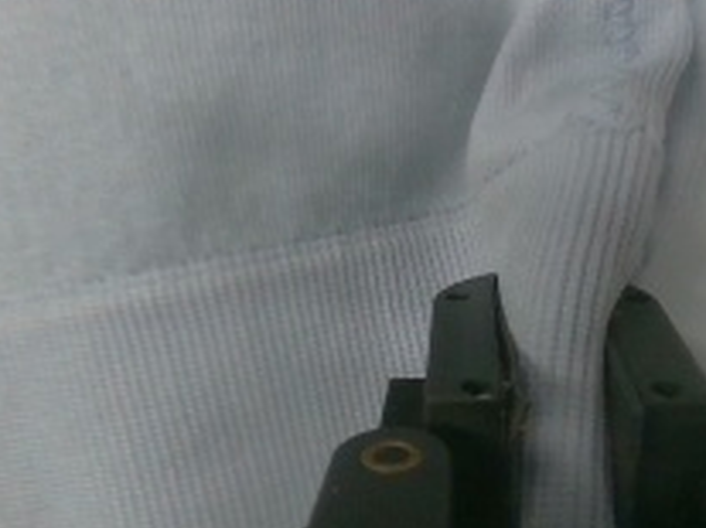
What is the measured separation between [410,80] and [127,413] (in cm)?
7.9

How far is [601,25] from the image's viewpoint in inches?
4.26

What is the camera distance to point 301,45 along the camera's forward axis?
14.9 centimetres

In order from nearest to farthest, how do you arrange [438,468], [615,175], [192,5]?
[438,468], [615,175], [192,5]

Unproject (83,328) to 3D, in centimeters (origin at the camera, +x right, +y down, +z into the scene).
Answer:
(-5.0, 1.3, 14.9)

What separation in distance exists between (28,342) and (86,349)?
0.056ft

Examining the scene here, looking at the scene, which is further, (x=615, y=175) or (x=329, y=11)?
(x=329, y=11)

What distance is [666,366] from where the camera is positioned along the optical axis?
77mm

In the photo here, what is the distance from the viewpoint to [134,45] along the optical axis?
0.16 m

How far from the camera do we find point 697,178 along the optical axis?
0.12m

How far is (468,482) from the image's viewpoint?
0.08m

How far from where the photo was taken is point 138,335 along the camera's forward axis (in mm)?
143

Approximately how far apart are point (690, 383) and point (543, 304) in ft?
0.07

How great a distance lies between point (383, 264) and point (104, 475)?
6.3cm

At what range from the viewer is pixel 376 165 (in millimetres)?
139

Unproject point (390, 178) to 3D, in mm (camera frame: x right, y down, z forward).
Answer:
(7, -16, 138)

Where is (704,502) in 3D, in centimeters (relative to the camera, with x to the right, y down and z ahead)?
(3.5, 2.4, 6.8)

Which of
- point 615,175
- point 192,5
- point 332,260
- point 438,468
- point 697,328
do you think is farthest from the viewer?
point 192,5

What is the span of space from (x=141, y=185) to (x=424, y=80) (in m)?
0.06

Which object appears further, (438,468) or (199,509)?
(199,509)

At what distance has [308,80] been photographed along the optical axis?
0.15 meters

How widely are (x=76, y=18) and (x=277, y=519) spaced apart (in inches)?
4.52

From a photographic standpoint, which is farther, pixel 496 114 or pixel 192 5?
pixel 192 5
